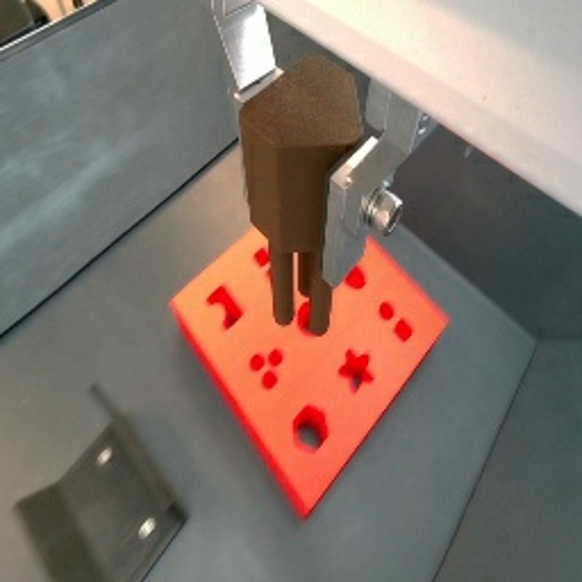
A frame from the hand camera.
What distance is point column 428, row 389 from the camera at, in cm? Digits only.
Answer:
43.2
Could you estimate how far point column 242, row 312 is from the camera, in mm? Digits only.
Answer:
414
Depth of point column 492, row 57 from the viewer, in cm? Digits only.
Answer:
6.2
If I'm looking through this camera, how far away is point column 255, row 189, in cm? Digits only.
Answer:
13.4
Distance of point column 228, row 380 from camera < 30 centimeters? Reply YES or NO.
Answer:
NO
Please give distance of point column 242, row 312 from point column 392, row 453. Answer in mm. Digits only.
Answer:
209
